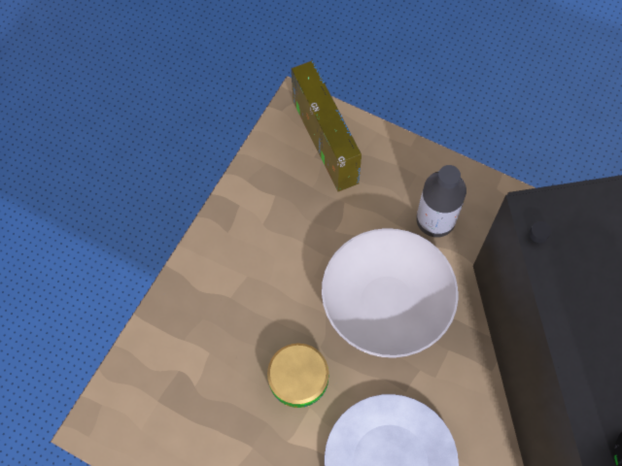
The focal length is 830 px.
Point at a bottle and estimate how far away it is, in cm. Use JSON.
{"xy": [441, 202], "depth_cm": 116.2}
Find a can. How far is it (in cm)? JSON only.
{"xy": [297, 375], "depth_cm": 114.6}
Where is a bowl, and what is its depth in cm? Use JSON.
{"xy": [390, 292], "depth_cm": 122.4}
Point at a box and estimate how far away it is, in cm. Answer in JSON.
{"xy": [326, 126], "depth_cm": 122.8}
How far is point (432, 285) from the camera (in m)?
1.22
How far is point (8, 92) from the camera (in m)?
2.25
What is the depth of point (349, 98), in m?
2.22
